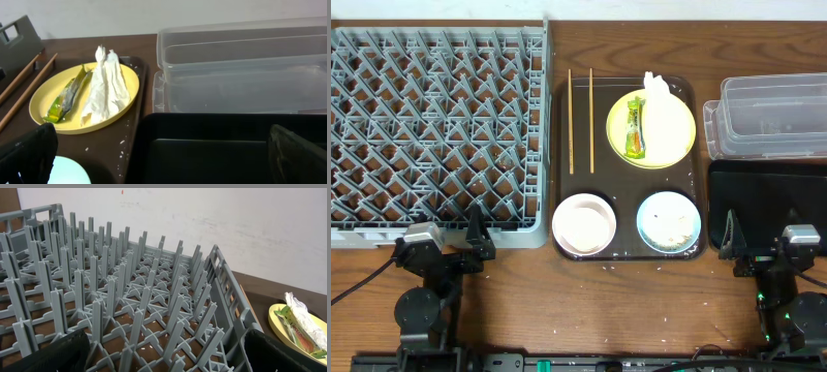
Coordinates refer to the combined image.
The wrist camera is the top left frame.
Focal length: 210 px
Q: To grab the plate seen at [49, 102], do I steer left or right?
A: left
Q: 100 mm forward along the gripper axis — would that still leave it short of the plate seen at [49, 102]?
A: yes
